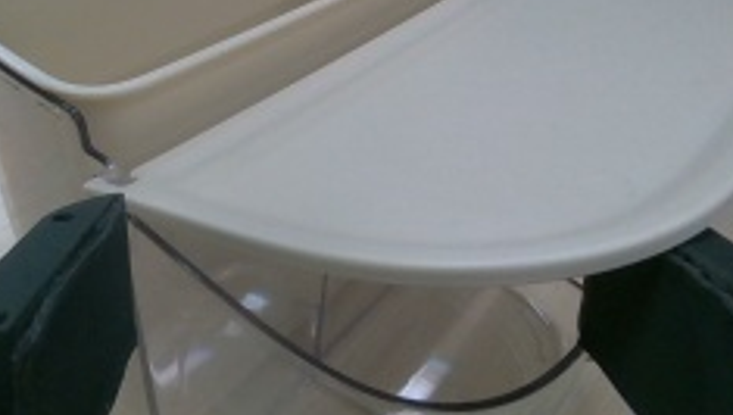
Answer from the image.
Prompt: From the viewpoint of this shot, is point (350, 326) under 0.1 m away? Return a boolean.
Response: false

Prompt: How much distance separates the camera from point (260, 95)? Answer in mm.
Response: approx. 141 mm

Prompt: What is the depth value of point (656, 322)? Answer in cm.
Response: approx. 9 cm

